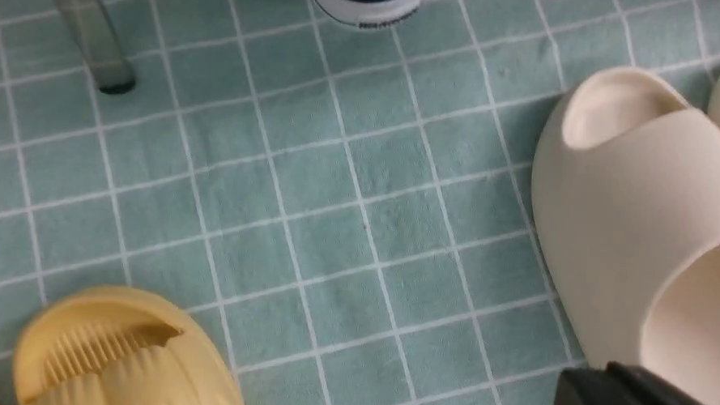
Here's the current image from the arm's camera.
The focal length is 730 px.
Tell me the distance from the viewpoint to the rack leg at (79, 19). 36.3 cm
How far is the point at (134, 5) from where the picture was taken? 46.6 cm
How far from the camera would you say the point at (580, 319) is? 41.1 cm
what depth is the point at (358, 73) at 46.5 cm
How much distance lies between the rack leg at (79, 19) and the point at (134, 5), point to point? 10.9 cm
